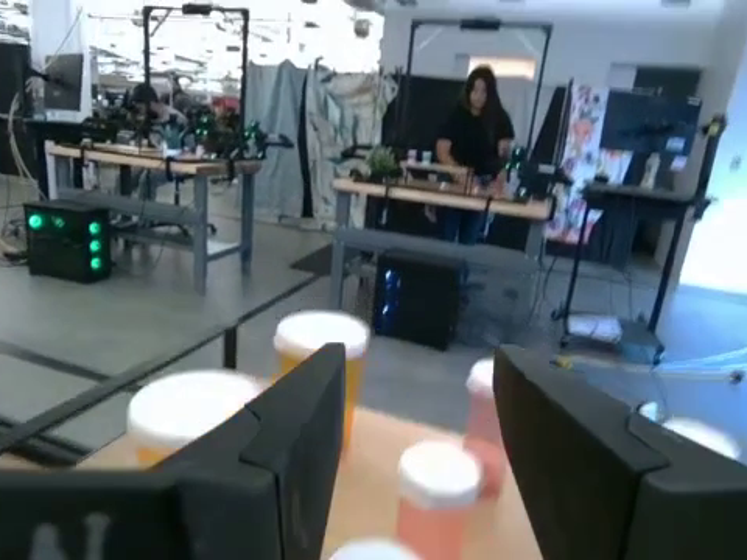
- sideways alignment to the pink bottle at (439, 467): 1.1 centimetres right.
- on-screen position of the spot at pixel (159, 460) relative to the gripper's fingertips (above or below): Below.
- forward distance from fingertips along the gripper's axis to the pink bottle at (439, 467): 3.7 centimetres.
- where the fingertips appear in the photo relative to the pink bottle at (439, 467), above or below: Above.
